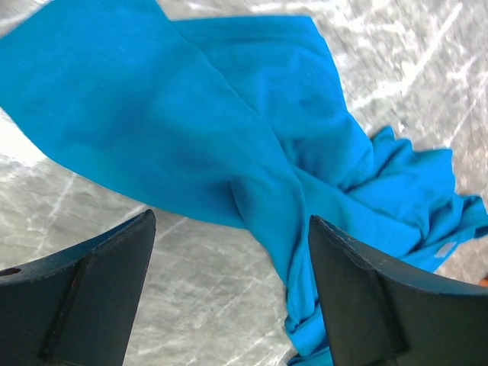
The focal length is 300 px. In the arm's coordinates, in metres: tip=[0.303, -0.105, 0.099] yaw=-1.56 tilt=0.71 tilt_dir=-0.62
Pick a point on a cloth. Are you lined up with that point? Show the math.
Cloth: at (217, 121)
Going straight down, the gripper lands at: (185, 176)
Gap right in the image ≈ 0.022 m
Gap up in the image ≈ 0.040 m
Image right, in the arm's axes = (cos(yaw), sin(yaw)) = (cos(-1.56), sin(-1.56)) = (0.011, -1.000)
Image up, in the arm's axes = (-sin(yaw), cos(yaw)) = (1.000, 0.011)
Move = gap right × image right + gap up × image up = 0.022 × (0.011, -1.000) + 0.040 × (1.000, 0.011) = (0.040, -0.022) m
Goal = tip + move = (0.303, -0.105) + (0.040, -0.022) = (0.343, -0.127) m
Length of the move = √(0.040² + (-0.022)²) = 0.046 m
Lined up (within 0.02 m)? 0.046 ≥ 0.02, so no
